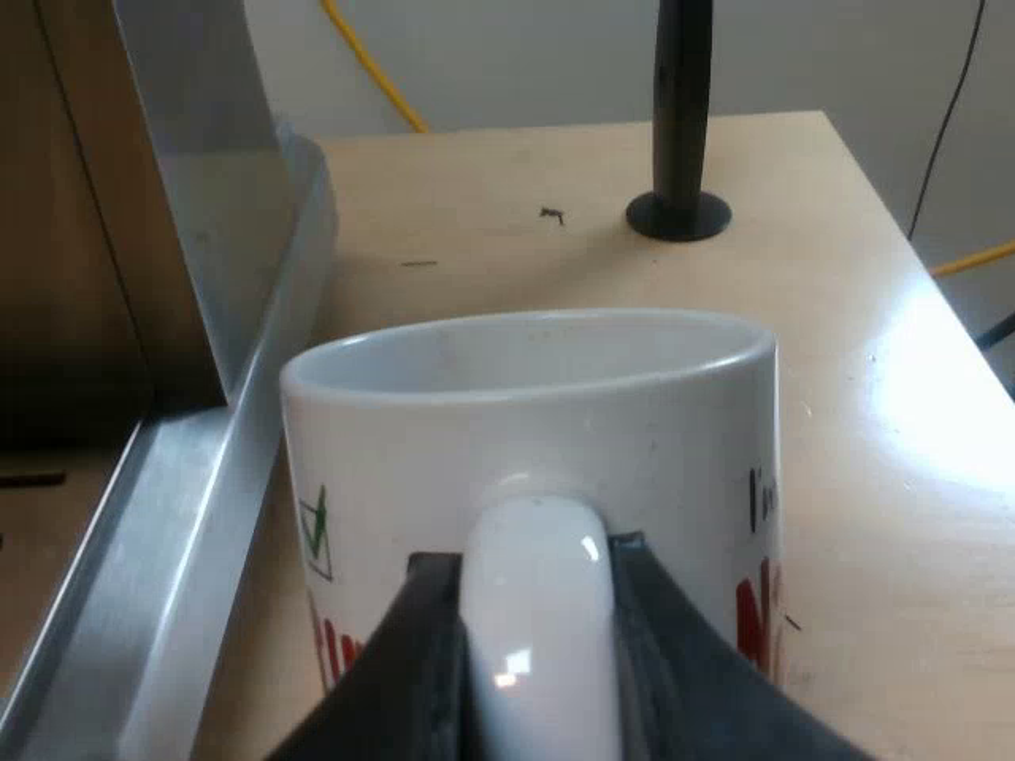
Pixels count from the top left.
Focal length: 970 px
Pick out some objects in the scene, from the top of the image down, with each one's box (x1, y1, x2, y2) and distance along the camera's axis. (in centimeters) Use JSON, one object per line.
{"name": "yellow cable", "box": [320, 0, 428, 133], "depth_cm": 95.3}
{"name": "black metal post", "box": [626, 0, 731, 241], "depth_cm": 45.6}

